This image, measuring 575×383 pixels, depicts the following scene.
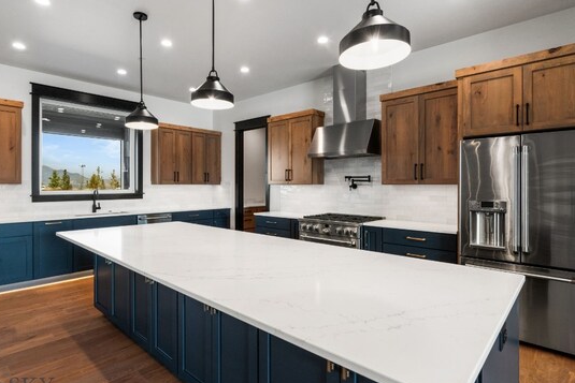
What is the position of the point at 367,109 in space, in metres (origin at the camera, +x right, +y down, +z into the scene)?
(1.05, -1.09, 4.42)

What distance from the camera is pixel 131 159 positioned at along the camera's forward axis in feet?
18.1

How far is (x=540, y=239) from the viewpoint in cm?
273

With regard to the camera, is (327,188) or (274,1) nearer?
(274,1)

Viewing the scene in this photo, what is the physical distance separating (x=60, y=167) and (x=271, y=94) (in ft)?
11.6

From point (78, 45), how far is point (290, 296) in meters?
3.91

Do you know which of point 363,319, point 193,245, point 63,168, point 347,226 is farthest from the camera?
point 63,168

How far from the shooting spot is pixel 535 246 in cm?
275

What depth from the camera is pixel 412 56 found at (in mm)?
4100

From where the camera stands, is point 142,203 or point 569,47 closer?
point 569,47

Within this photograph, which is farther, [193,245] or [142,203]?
[142,203]

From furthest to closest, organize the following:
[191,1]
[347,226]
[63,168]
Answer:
1. [63,168]
2. [347,226]
3. [191,1]

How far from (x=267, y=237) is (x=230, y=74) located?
300 cm

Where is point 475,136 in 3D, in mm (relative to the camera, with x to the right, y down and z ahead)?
(1695, -500, 3070)

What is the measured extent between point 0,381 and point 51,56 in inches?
141

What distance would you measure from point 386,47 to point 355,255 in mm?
1198

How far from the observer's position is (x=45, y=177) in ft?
15.0

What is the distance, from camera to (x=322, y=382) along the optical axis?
1.23 m

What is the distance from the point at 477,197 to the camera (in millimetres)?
3009

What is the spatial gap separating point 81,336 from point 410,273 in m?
2.79

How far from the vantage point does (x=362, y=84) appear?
14.4 feet

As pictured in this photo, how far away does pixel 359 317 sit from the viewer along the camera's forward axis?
3.70 feet

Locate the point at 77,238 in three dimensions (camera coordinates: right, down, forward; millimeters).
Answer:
(-1685, 379, 2529)
